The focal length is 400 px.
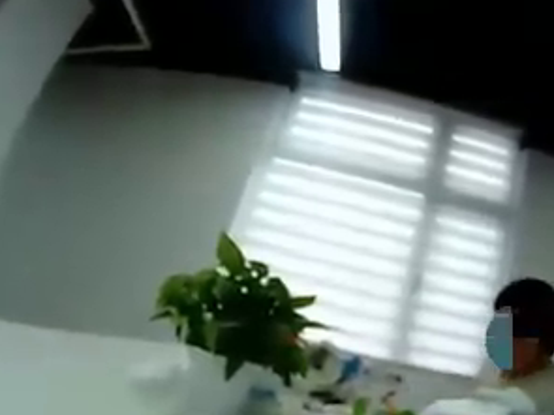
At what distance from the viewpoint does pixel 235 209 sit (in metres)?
2.540

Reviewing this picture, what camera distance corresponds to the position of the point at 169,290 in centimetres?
89.3

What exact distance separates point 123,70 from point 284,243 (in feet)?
7.183

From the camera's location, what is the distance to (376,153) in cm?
258.2

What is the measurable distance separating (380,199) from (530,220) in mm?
1013

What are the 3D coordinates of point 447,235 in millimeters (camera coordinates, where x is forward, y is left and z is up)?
(2305, -1056, -171)

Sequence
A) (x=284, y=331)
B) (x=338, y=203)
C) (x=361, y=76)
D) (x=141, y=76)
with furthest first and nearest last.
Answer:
(x=141, y=76), (x=361, y=76), (x=338, y=203), (x=284, y=331)

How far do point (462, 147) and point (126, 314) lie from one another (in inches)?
98.67

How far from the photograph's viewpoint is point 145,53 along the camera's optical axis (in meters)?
3.252

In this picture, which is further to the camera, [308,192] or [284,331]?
[308,192]

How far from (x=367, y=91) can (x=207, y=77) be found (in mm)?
1243

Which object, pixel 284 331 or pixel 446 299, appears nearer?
pixel 284 331

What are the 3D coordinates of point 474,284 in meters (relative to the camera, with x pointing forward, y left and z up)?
(2.166, -1.182, -0.468)

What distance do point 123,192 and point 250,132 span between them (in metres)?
1.001

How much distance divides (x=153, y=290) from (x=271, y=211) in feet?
2.992

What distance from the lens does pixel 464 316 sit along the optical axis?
211.0 cm

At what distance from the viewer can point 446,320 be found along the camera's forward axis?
212.2 centimetres

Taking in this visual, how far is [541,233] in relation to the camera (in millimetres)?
2151

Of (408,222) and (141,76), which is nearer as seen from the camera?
(408,222)

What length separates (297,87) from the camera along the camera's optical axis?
2.861m

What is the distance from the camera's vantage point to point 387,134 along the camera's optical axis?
2622mm

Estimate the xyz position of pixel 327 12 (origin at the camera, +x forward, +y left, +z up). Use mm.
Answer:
(1999, -198, 1065)

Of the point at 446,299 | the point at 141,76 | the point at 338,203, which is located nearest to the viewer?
the point at 446,299
